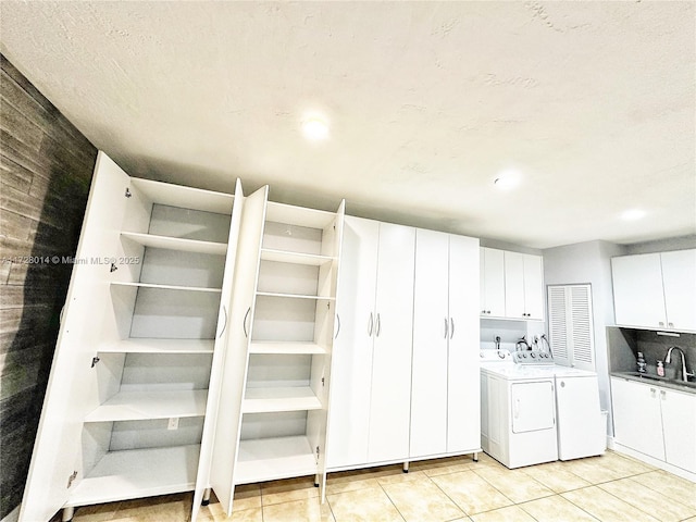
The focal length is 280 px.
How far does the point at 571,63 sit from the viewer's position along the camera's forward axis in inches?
43.5

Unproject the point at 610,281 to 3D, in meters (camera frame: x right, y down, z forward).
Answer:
(3.30, 0.25, 3.56)

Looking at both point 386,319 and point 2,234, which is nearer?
point 2,234

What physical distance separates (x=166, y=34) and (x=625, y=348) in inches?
205

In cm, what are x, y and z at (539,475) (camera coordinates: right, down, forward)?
(176, 197, 260)

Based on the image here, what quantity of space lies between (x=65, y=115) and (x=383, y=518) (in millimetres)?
3223

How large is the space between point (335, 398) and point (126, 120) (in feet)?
7.83

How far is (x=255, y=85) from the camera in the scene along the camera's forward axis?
1.31 metres

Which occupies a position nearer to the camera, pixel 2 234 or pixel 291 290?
pixel 2 234

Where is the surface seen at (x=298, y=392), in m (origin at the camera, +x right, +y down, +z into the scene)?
(-0.43, 1.15, 2.49)

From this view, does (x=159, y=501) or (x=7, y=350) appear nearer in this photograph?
(x=7, y=350)

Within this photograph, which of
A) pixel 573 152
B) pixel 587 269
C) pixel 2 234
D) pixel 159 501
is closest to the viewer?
pixel 2 234

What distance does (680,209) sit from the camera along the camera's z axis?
2.49 meters

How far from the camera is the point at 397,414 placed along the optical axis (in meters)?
2.52

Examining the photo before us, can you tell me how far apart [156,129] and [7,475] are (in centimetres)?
201

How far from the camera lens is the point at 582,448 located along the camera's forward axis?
2.94 meters

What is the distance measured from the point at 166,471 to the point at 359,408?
4.79ft

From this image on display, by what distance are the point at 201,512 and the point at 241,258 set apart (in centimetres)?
176

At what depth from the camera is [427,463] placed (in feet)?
8.99

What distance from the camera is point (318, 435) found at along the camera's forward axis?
2.22m

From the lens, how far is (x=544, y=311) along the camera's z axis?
13.1 feet

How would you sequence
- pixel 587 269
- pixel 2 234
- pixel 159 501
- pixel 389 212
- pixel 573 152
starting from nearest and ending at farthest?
pixel 2 234
pixel 573 152
pixel 159 501
pixel 389 212
pixel 587 269

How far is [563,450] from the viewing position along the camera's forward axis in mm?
2873
